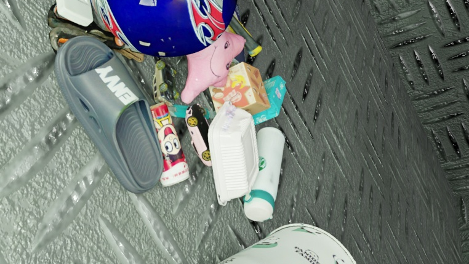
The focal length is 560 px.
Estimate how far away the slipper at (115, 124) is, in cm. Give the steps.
Opposite edges: (66, 41), (158, 183)
True size parallel to the image plane ≈ 25.2 cm
Apparent size = √((158 − 66)² + (183 − 41)²) = 169 px
Depth = focal length × true size ÷ apparent size = 560 × 25.2 ÷ 169 = 83.5 cm
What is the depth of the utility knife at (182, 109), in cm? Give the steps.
Opposite edges: (168, 109), (215, 115)
True size parallel to the image plane ≈ 9.3 cm
Apparent size = √((215 − 168)² + (115 − 109)²) = 47 px
Depth = focal length × true size ÷ apparent size = 560 × 9.3 ÷ 47 = 110.8 cm
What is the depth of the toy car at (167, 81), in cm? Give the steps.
Opposite edges: (160, 58), (160, 102)
True size parallel to the image plane ≈ 8.0 cm
Apparent size = 102 − 58 = 44 px
Depth = focal length × true size ÷ apparent size = 560 × 8.0 ÷ 44 = 101.8 cm
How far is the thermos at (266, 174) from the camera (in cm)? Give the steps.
Opposite edges: (274, 127), (255, 221)
True size parallel to the image plane ≈ 20.6 cm
Apparent size = √((274 − 255)² + (221 − 127)²) = 96 px
Depth = focal length × true size ÷ apparent size = 560 × 20.6 ÷ 96 = 120.2 cm
